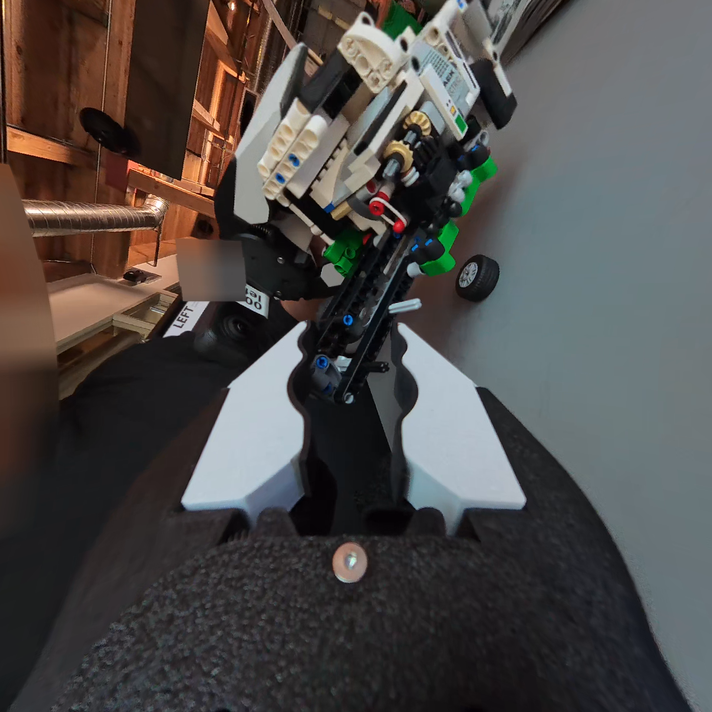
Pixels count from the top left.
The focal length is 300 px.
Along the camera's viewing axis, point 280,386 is 0.09 m out.
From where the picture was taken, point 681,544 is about 0.09 m away.
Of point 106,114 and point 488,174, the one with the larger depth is point 106,114.
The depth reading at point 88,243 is 3.53 m.
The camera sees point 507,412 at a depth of 0.08 m.
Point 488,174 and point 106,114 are 4.39 m apart.
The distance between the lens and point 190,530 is 0.06 m.
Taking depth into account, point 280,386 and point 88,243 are 4.84 m apart.
